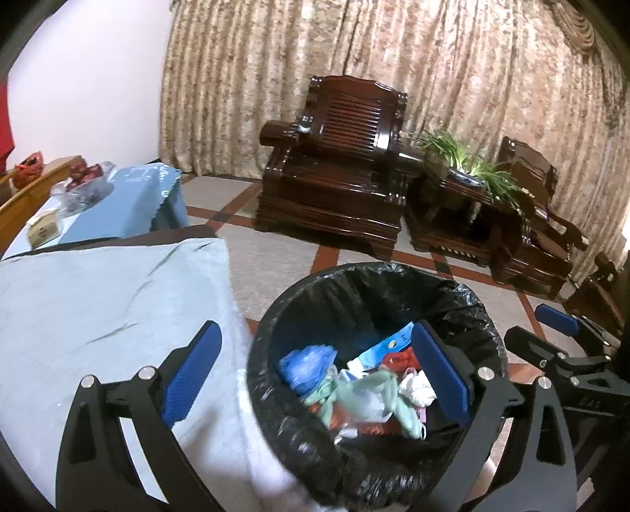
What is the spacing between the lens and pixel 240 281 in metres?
1.054

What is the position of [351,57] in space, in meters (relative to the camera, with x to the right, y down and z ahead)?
(0.254, -1.499, 1.327)

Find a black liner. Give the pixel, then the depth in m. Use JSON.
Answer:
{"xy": [299, 307], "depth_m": 0.324}

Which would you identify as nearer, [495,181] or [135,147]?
[495,181]

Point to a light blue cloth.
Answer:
[99, 307]

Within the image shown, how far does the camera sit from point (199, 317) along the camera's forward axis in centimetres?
28.4

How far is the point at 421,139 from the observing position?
151.2 centimetres

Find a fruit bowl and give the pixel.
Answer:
[85, 183]

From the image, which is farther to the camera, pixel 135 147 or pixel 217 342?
pixel 135 147

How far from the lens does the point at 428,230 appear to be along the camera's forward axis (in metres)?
1.447

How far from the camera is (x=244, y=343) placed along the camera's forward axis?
10.92 inches

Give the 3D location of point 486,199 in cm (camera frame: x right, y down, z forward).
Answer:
(105.9, -36.9, 120.7)

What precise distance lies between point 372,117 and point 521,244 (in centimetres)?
133.9

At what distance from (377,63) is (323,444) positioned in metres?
2.050

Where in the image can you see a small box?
(43, 228)

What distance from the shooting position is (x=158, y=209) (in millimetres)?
745

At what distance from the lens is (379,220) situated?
123.7 cm

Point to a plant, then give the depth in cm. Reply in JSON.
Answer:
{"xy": [473, 165], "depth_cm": 125.8}

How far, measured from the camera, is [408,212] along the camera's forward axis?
1762mm

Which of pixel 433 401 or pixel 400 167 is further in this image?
pixel 400 167

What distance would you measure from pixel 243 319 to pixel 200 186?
6.270ft

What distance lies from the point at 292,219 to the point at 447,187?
927 millimetres
